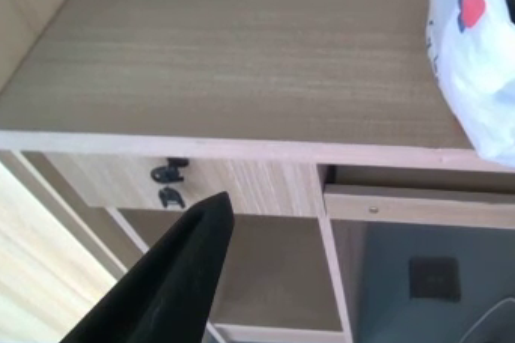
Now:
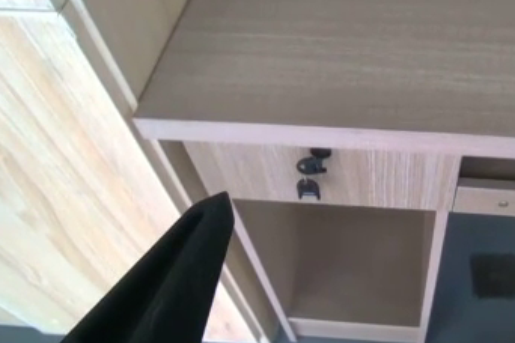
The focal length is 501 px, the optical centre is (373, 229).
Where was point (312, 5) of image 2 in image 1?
[181, 13]
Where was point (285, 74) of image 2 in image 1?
[139, 84]
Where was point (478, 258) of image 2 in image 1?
[416, 261]
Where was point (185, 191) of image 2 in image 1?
[64, 200]
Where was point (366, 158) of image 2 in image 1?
[225, 167]
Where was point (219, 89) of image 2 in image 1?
[70, 100]
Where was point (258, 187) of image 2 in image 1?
[131, 196]
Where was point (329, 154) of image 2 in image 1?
[186, 163]
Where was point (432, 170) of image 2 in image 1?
[293, 178]
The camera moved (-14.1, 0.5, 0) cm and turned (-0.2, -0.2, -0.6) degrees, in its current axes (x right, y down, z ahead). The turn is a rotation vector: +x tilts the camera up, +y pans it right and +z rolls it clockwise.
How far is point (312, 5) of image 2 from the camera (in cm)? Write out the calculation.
Same point in image 1: (181, 13)
Lens distortion: small
Without the rotation = (181, 13) rotated by (0.2, 0.2, 0.6) degrees = (185, 9)
Disparity in x = 185 - 312 = -127 px
Pixels from centre = 185 - 373 = -188 px
Depth = (focal length * move right - pixels from centre * move ahead) / disparity = (501 * (-14.1) - (-188) * 0) / (-127) = (-7064.1 - 0) / (-127) = -7064.1 / (-127) = 55.6 cm
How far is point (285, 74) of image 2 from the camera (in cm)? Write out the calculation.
Same point in image 1: (139, 84)
Lens distortion: small
Without the rotation = (139, 84) rotated by (0.2, 0.2, 0.6) degrees = (142, 80)
Disparity in x = 142 - 285 = -143 px
Pixels from centre = 142 - 373 = -231 px
Depth = (focal length * move right - pixels from centre * move ahead) / disparity = (501 * (-14.1) - (-231) * 0) / (-143) = (-7064.1 - 0) / (-143) = -7064.1 / (-143) = 49.4 cm
